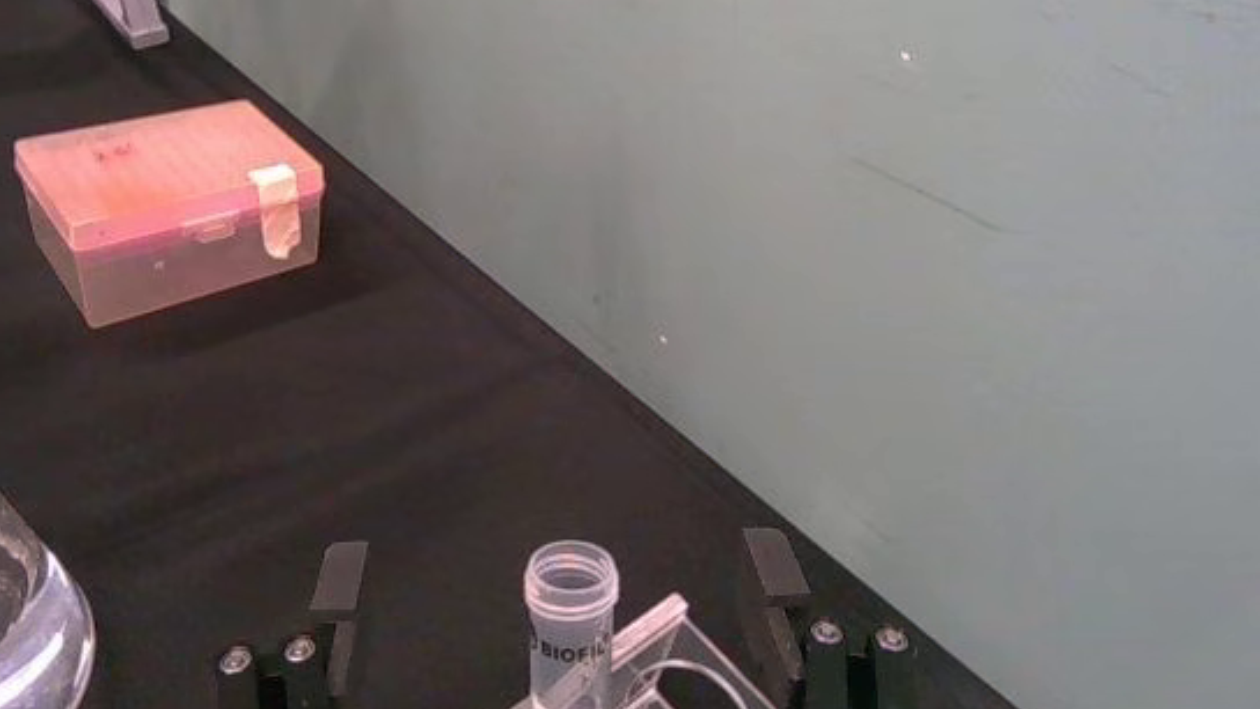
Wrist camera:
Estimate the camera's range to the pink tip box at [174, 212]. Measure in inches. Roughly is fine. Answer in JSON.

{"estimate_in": 15}

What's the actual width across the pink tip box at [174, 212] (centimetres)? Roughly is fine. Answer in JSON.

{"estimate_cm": 13}

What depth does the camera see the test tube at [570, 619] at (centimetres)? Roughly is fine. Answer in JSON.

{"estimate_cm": 17}

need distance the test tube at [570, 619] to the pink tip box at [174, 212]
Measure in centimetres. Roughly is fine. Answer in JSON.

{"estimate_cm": 28}

